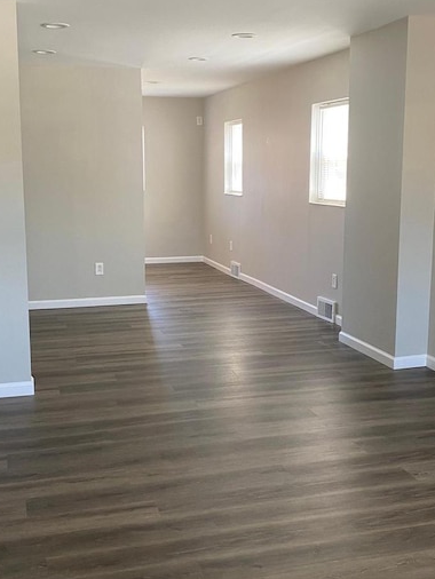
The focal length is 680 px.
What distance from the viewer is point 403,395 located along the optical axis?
4.53 metres

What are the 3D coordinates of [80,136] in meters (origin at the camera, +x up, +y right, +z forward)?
(1.60, -1.43, 7.07)

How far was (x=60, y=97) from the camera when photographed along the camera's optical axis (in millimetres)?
6953

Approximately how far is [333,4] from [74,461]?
312cm

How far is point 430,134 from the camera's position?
15.9 feet

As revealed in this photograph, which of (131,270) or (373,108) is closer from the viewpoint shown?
(373,108)

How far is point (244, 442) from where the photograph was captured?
12.3 feet

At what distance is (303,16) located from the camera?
15.0 feet

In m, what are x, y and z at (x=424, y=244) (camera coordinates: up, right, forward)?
(0.33, 1.50, 4.96)

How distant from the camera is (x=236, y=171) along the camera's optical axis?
9257 millimetres

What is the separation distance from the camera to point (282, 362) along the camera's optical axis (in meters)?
5.30

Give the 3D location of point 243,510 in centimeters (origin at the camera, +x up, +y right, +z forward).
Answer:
(-97, 11, 299)

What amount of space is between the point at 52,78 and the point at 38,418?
4119 millimetres

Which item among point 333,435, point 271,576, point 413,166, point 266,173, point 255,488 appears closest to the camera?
point 271,576

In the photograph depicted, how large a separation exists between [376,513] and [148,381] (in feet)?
7.24

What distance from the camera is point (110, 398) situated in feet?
14.6

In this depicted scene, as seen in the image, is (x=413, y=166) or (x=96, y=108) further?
(x=96, y=108)

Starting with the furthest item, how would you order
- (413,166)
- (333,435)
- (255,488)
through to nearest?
(413,166) > (333,435) > (255,488)

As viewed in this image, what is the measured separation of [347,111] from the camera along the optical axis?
6.14 metres

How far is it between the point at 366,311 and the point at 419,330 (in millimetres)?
479

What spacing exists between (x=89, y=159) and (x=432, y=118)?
12.1ft

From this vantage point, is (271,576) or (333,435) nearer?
(271,576)

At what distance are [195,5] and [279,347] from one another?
281 centimetres
